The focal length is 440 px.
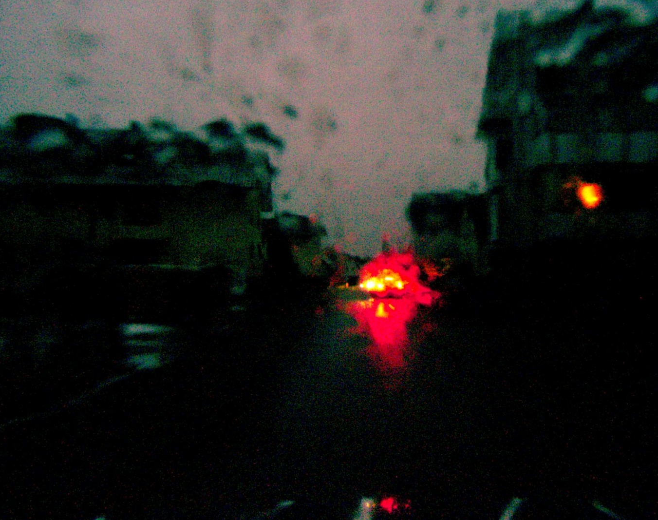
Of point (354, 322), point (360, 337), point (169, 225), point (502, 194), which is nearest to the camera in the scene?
point (360, 337)

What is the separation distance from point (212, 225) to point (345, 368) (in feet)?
62.0

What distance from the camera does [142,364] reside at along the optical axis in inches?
306

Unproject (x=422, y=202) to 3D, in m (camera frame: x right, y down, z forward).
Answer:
(9.86, -5.93, 45.90)

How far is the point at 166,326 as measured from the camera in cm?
1221

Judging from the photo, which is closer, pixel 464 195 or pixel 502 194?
pixel 502 194

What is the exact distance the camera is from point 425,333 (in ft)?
38.7

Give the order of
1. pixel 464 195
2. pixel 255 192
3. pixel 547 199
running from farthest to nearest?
pixel 464 195, pixel 255 192, pixel 547 199

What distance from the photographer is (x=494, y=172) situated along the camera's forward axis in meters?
22.2

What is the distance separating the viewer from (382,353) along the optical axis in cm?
908

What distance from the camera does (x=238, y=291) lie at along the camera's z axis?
2202 centimetres

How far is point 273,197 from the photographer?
34.7 metres

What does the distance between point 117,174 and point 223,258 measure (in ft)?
23.3

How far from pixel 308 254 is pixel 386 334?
1669 inches

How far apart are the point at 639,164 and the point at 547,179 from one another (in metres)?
3.21

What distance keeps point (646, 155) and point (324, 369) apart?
1519 cm

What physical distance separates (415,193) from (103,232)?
102 feet

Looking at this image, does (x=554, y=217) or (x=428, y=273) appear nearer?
(x=554, y=217)

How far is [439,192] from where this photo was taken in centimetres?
4715

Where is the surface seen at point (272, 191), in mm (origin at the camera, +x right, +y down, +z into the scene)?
(-4195, -5079, 34177)

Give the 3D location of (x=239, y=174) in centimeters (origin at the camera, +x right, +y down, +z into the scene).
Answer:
(-492, -475, 2558)

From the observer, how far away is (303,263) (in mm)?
54111

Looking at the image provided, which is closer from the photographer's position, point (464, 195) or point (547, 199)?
point (547, 199)
